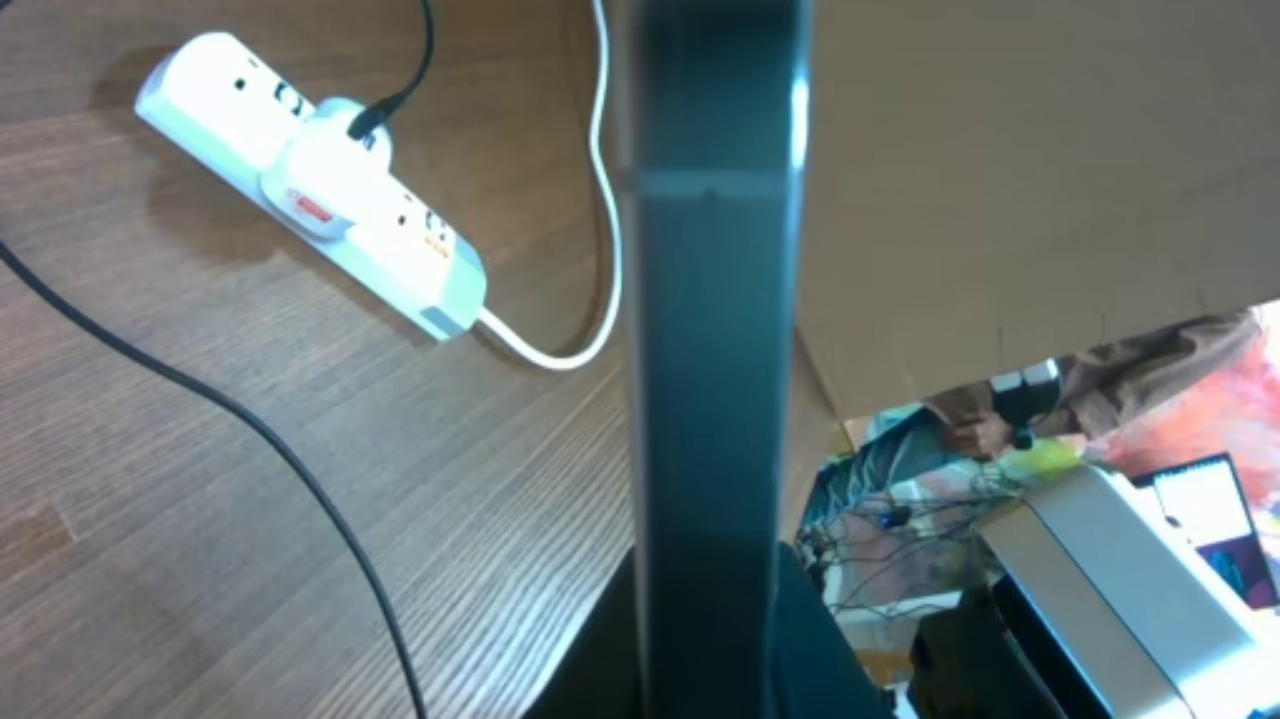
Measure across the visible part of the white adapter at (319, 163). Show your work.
Physical size: about 20.3 cm
Endpoints: (173, 53), (485, 288)
Apparent size = sqrt((485 - 173)^2 + (288 - 53)^2) = 391 px
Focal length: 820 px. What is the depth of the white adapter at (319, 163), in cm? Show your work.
Depth = focal length * physical size / apparent size = 820 * 20.3 / 391 = 42.6 cm
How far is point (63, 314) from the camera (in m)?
0.328
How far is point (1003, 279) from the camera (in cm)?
91.2
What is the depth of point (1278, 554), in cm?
229.5
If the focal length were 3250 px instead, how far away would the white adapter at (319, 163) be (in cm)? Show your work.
Depth = focal length * physical size / apparent size = 3250 * 20.3 / 391 = 168.7 cm
